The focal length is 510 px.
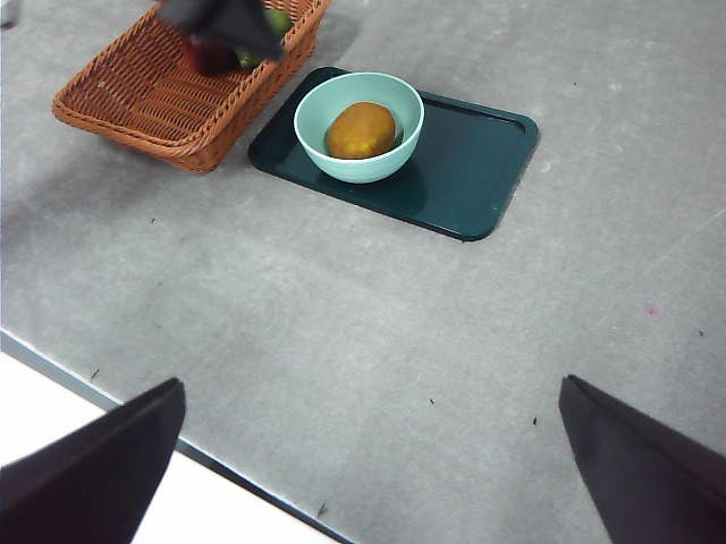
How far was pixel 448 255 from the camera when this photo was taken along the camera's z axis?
451 mm

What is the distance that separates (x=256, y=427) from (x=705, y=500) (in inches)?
13.66

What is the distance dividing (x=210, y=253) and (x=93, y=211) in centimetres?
14.2

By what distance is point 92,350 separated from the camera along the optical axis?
0.43 m

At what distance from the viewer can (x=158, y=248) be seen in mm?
482

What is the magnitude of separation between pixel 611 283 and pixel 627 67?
0.923 feet

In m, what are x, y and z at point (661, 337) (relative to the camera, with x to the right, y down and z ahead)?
(0.222, 0.051, 0.394)

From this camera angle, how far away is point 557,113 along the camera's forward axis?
53.0 cm

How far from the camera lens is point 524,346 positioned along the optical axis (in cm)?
39.9

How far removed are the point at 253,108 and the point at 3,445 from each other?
0.38 m

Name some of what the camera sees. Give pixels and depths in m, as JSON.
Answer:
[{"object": "bare worktop", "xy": [340, 339], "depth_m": 0.416}, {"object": "dark rectangular tray", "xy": [465, 181], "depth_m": 0.489}]

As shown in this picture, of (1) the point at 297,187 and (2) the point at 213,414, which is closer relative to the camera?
(2) the point at 213,414

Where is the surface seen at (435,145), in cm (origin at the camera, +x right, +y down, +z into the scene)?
(6.3, -12.7, 51.8)

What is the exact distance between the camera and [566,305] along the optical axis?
41.5 cm

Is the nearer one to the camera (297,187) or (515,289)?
(515,289)

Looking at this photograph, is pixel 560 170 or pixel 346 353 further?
pixel 560 170

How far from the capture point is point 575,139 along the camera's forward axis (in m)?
0.51

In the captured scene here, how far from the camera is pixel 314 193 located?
1.651 ft
